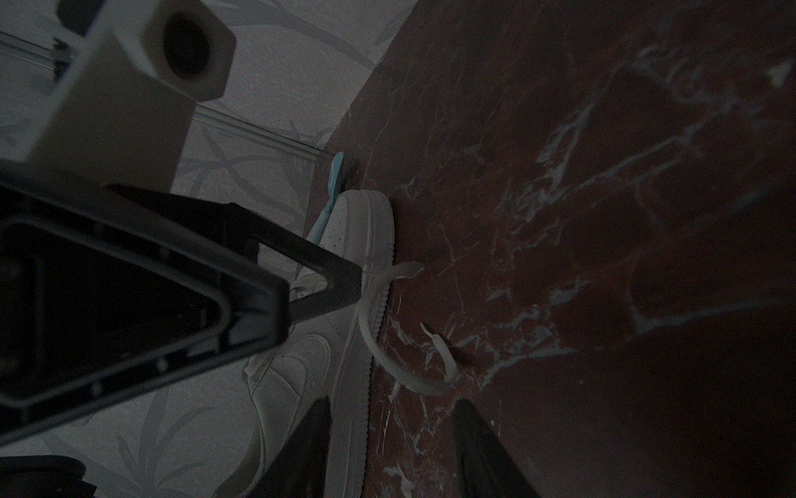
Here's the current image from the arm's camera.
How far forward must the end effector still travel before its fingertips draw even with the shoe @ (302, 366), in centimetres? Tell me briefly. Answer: About 10.2 centimetres, forward only.
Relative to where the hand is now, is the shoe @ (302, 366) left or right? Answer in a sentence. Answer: Pretty sure it's left.
